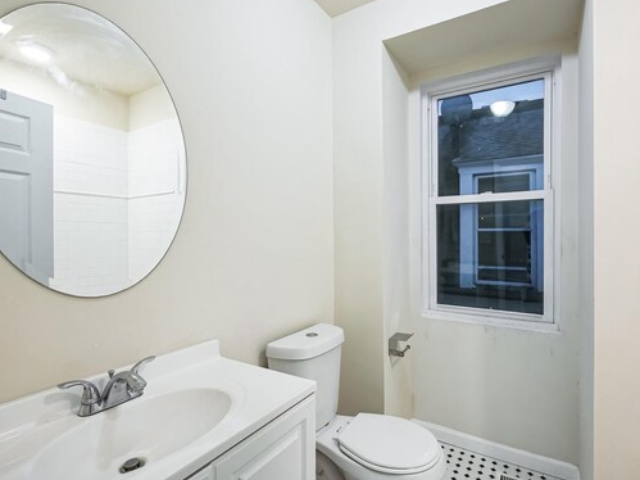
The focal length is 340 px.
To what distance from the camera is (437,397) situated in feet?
6.54

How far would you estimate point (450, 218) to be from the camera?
2021 millimetres

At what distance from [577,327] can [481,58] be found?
5.06 feet

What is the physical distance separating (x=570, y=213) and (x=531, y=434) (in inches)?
46.9

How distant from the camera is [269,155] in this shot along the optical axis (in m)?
1.51

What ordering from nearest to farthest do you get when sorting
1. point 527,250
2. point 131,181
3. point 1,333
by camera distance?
point 1,333
point 131,181
point 527,250

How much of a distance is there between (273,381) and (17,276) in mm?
688

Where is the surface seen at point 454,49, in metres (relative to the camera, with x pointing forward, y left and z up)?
(1.80, -0.74, 1.04)

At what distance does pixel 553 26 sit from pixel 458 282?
4.60 ft

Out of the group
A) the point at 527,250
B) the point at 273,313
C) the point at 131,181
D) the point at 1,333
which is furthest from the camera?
the point at 527,250

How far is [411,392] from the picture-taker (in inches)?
81.2

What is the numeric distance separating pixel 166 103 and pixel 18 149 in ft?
1.38

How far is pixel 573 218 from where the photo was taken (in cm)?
162

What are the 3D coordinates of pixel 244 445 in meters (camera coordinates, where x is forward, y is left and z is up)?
(0.79, 0.17, -0.48)

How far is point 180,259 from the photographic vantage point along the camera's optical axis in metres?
1.16

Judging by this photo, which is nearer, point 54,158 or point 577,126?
point 54,158

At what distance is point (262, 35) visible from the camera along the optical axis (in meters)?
1.49

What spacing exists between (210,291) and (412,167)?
56.9 inches

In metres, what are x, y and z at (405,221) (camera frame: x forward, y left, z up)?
(2.05, -0.54, 0.11)

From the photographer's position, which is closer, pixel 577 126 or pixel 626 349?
pixel 626 349

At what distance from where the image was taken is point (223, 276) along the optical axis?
1298 millimetres

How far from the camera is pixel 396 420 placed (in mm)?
1446

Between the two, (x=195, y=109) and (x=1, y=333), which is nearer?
(x=1, y=333)
